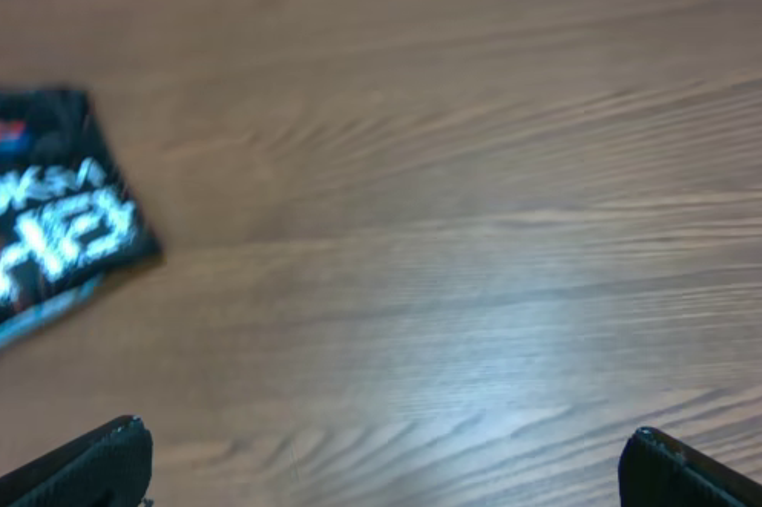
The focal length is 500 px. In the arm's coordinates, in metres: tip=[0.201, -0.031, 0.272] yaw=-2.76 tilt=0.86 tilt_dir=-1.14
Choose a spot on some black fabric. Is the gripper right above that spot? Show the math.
Black fabric: pixel (22, 222)
Spot straight below the gripper: (405, 473)
Error right in the image: about -0.281 m
Error up in the image: about 0.164 m
Image right, in the arm's axes = (cos(yaw), sin(yaw)) = (cos(-2.76), sin(-2.76)) = (-0.928, -0.372)
Image up, in the arm's axes = (-sin(yaw), cos(yaw)) = (0.372, -0.928)
Move = error right * image right + error up * image up = -0.281 * (-0.928, -0.372) + 0.164 * (0.372, -0.928) = (0.322, -0.048) m
Goal = tip + move = (0.201, -0.031) + (0.322, -0.048) = (0.523, -0.079) m
Length of the move = sqrt(0.322^2 + (-0.048)^2) = 0.326 m
Lined up (within 0.02 m)? 0.326 >= 0.02, so no
